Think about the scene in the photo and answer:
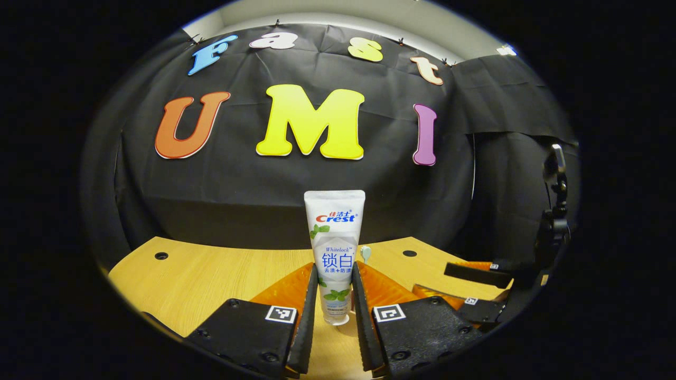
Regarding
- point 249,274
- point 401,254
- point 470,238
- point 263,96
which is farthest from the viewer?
point 470,238

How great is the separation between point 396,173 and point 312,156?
1.012 ft

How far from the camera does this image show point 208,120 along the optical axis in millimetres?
370

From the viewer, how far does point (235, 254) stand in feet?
1.40

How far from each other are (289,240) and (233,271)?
8.56 inches

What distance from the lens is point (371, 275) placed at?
0.364 ft

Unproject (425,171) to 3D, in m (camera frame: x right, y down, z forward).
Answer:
(0.375, -0.105, 0.644)

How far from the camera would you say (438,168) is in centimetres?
66.2

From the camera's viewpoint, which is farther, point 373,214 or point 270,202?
point 373,214

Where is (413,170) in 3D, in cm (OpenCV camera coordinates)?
(30.5, -10.5, 61.8)

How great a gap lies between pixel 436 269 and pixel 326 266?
0.48m

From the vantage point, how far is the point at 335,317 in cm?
13.6

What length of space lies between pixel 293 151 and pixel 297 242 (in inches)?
12.91

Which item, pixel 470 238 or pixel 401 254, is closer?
pixel 401 254

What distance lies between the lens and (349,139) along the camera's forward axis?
0.52m

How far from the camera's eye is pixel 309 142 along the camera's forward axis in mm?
487

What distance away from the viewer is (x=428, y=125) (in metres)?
0.59

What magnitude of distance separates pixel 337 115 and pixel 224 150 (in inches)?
14.92

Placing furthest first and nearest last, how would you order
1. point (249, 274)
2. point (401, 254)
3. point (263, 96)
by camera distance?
point (401, 254)
point (263, 96)
point (249, 274)

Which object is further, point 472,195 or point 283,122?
point 472,195

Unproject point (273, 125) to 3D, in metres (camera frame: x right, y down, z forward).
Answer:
(-0.191, -0.234, 0.447)

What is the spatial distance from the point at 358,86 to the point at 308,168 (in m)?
0.42

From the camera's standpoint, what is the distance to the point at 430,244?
0.72 meters
